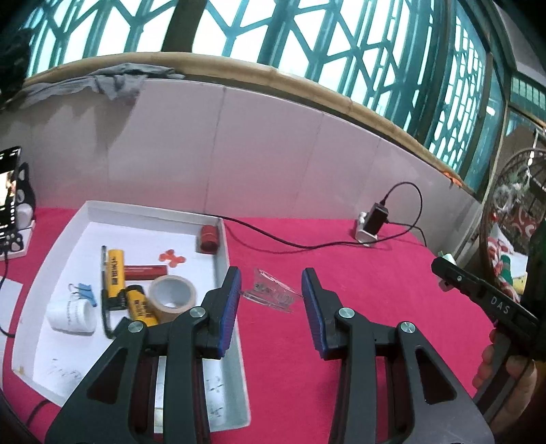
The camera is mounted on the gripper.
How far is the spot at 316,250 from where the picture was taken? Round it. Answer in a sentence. The distance from the camera to the spot at 316,250 is 41cm.
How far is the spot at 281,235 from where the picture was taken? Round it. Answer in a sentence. The distance from the camera to the spot at 281,235 is 42cm.
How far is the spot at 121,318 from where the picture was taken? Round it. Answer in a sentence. The distance from the camera to the spot at 121,318 is 18cm.
